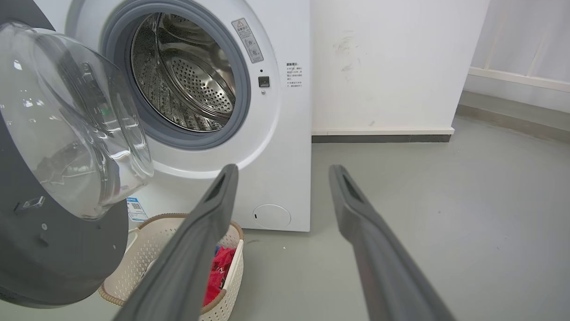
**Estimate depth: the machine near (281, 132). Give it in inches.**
about 20.4 inches

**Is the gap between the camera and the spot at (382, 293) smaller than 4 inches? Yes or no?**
yes

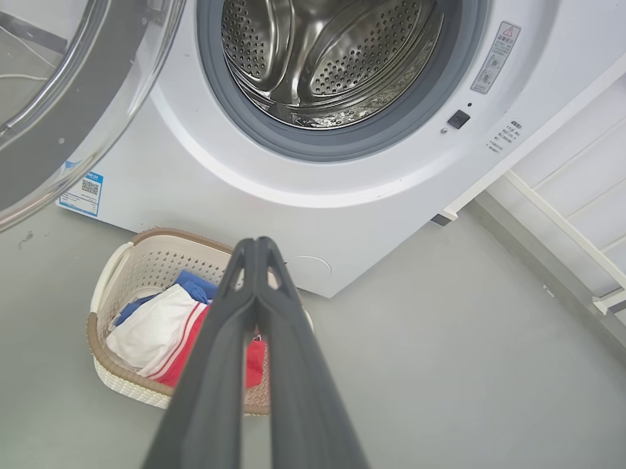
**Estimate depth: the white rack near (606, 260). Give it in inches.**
about 66.0 inches

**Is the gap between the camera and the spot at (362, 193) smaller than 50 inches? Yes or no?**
yes

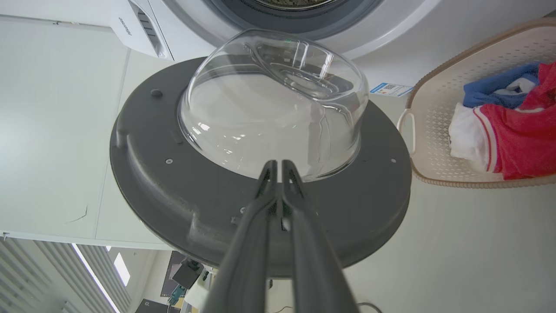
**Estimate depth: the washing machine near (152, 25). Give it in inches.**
about 17.8 inches

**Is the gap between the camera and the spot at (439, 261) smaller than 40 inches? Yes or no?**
yes

